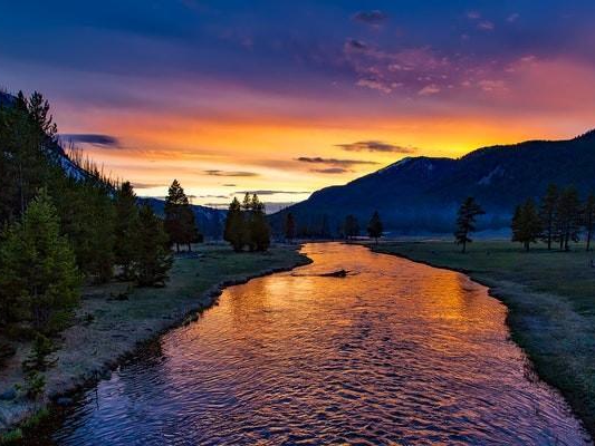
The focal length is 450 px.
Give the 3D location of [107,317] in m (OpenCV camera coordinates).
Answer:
(-16.45, 8.19, 39.13)

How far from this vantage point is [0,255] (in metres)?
28.3

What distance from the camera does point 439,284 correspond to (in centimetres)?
6128

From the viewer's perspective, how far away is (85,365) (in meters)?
27.3

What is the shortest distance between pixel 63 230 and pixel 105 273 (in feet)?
50.1

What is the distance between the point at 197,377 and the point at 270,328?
12203 millimetres

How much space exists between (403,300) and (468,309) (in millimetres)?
7298

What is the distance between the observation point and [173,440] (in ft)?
61.1

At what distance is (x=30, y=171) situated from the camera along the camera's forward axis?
41565 millimetres

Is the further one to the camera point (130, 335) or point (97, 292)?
point (97, 292)

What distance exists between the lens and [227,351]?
1229 inches

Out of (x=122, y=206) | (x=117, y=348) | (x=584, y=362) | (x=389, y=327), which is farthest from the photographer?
(x=122, y=206)

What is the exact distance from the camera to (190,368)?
27.7m

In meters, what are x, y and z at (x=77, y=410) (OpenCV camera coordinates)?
(-10.66, 9.13, 21.89)

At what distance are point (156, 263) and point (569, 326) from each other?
44.6 meters

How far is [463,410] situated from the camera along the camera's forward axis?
21020mm

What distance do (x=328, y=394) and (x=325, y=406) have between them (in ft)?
4.79

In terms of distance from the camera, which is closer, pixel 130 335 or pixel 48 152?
pixel 130 335

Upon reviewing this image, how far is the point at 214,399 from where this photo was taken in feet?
75.1

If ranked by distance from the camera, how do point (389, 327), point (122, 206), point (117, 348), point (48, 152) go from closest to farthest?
point (117, 348) → point (389, 327) → point (48, 152) → point (122, 206)

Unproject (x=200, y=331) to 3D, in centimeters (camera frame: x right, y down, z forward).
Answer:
(-804, 902, 3728)

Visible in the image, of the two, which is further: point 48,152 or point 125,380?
point 48,152

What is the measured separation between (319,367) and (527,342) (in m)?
15.1
